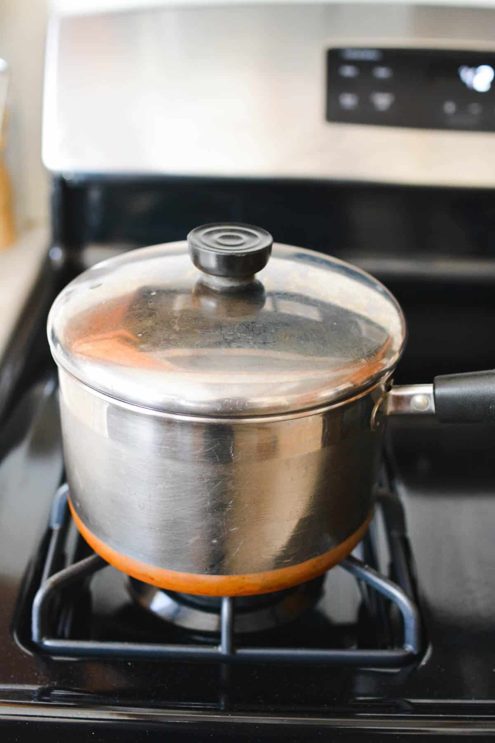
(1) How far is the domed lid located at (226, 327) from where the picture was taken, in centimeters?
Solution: about 55.2cm
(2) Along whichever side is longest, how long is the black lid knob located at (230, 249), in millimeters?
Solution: about 46mm
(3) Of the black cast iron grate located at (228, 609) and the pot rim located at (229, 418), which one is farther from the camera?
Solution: the black cast iron grate
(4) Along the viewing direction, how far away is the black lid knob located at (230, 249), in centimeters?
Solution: about 57.4cm
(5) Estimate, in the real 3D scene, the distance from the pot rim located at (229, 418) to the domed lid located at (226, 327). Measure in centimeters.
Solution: about 5.8cm
